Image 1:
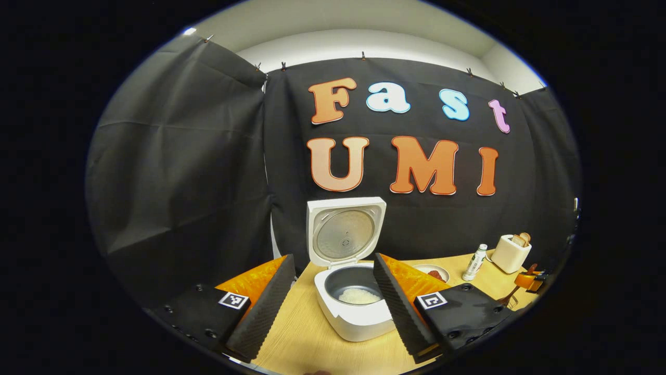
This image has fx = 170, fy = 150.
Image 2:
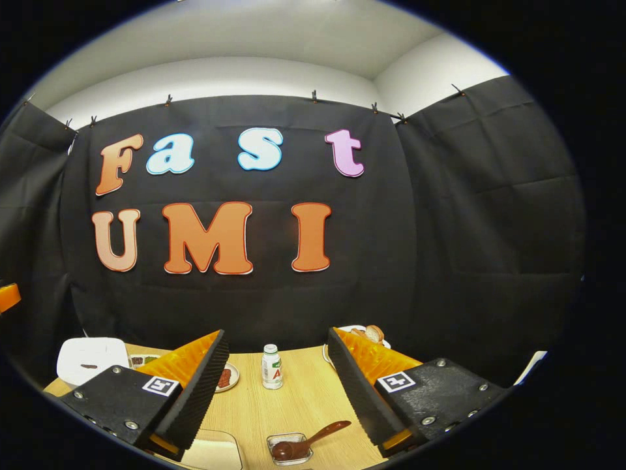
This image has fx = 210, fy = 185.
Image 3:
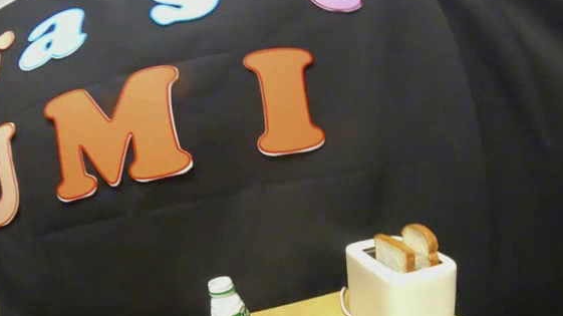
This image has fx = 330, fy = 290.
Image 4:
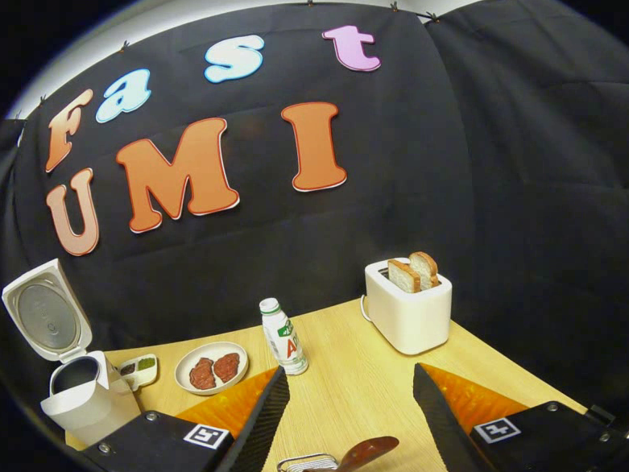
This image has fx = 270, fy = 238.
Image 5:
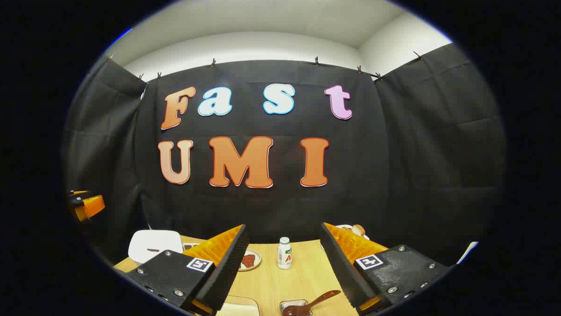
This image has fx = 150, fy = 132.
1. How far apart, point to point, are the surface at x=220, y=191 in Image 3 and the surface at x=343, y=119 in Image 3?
Looks like 0.382 m.
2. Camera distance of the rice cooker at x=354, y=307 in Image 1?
About 0.302 m.
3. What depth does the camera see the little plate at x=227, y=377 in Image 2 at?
Roughly 0.491 m from the viewpoint.
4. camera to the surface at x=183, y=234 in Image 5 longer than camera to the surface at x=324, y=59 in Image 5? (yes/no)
no
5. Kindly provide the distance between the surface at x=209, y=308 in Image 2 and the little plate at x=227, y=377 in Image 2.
Close to 0.353 m.
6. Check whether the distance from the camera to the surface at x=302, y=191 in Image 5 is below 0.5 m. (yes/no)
no
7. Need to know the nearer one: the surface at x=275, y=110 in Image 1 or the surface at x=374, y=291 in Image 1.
That's the surface at x=374, y=291 in Image 1.
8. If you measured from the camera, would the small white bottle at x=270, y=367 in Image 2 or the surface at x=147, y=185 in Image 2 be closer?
Pretty sure it's the small white bottle at x=270, y=367 in Image 2.
